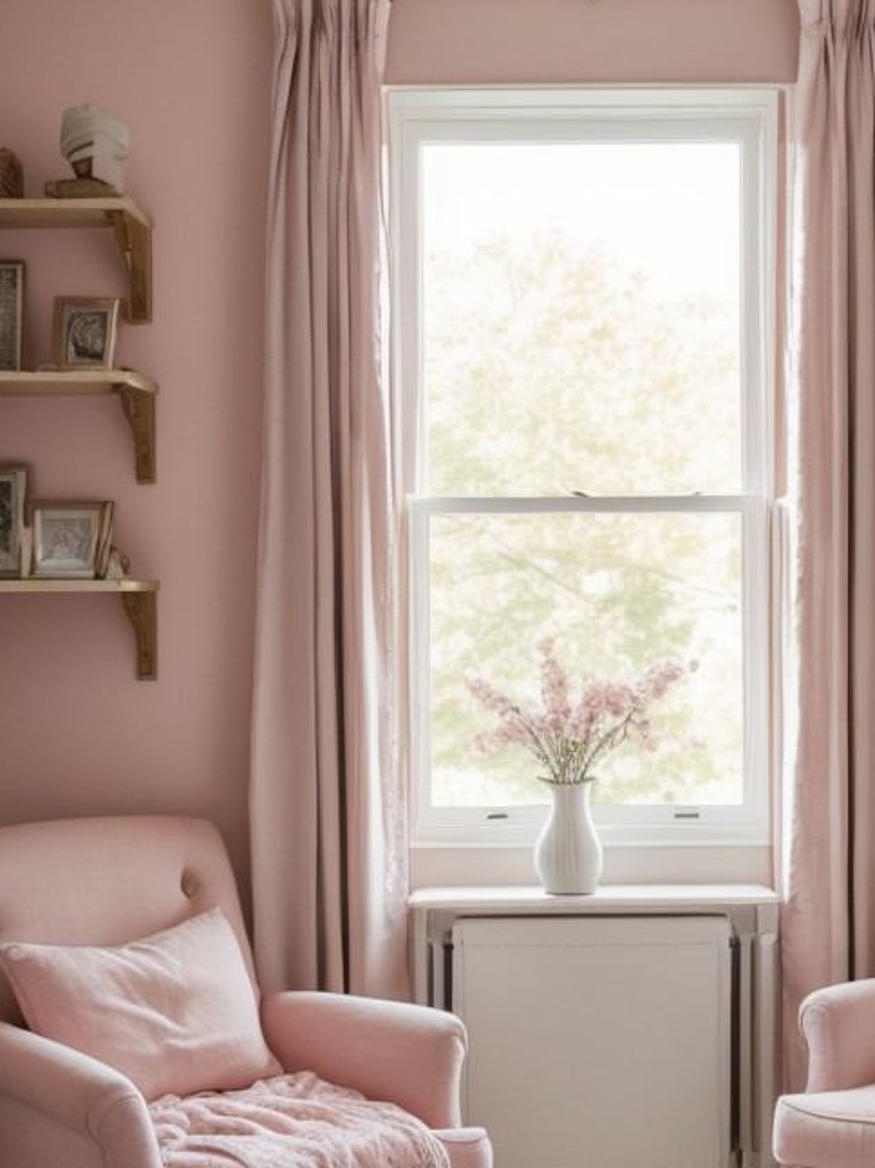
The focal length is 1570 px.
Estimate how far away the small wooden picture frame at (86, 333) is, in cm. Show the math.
Endpoints: (86, 297), (86, 369)
Physical size ≈ 14.7 cm
Size in pixels = 369 − 297 = 72 px
Depth = focal length × physical size ÷ size in pixels = 1570 × 14.7 ÷ 72 = 320.5 cm
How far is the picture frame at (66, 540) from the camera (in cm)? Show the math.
Endpoints: (31, 539), (111, 539)
Physical size ≈ 16.8 cm
Size in pixels = 111 − 31 = 80 px
Depth = focal length × physical size ÷ size in pixels = 1570 × 16.8 ÷ 80 = 329.7 cm
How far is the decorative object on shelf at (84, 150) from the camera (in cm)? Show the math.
Endpoints: (87, 104), (87, 196)
Physical size ≈ 18.3 cm
Size in pixels = 196 − 104 = 92 px
Depth = focal length × physical size ÷ size in pixels = 1570 × 18.3 ÷ 92 = 312.3 cm
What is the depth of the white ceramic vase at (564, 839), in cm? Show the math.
Endpoints: (569, 783), (568, 897)
Physical size ≈ 23.8 cm
Size in pixels = √((569 − 568)² + (897 − 783)²) = 114 px
Depth = focal length × physical size ÷ size in pixels = 1570 × 23.8 ÷ 114 = 327.8 cm
